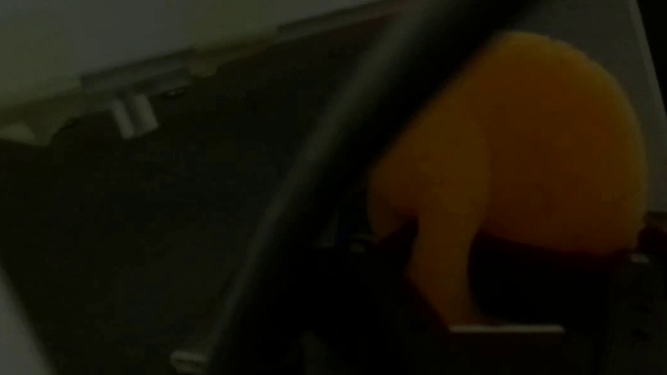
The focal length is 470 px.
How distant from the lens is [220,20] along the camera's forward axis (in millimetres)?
132

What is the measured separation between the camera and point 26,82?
10.9 cm

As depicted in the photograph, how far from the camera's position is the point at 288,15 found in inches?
5.62

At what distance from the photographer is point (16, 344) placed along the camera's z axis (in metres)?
0.107

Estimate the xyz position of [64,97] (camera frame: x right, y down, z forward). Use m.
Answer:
(-0.065, -0.022, 0.117)

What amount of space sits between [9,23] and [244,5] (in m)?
0.056

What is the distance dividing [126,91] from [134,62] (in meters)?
0.011

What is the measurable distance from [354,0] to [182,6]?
57 millimetres

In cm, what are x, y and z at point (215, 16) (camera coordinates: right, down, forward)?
(-3.3, -4.8, 13.1)

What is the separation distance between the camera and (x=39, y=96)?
4.44 inches

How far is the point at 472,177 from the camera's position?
12.1cm

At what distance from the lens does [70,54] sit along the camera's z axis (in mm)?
113

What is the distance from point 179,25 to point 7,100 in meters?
0.044

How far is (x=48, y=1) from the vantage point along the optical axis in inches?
4.36

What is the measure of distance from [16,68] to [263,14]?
2.51 inches

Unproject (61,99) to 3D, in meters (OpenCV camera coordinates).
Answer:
(-0.066, -0.022, 0.117)

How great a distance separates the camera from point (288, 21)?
5.64 inches
